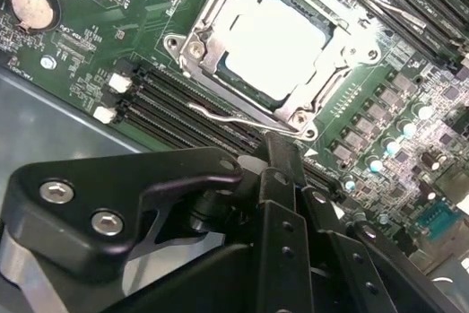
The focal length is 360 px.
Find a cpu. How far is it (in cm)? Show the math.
Position in the image: (276, 39)
Edge pixels: (236, 22), (311, 74)
Size in pixels = √((311 − 236)² + (74 − 22)²) = 91 px
Real size ≈ 4.9 cm
Depth = focal length × real size ÷ size in pixels = 360 × 4.9 ÷ 91 = 19.4 cm
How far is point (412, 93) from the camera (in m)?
0.210
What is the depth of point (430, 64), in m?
0.202
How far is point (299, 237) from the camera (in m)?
0.091
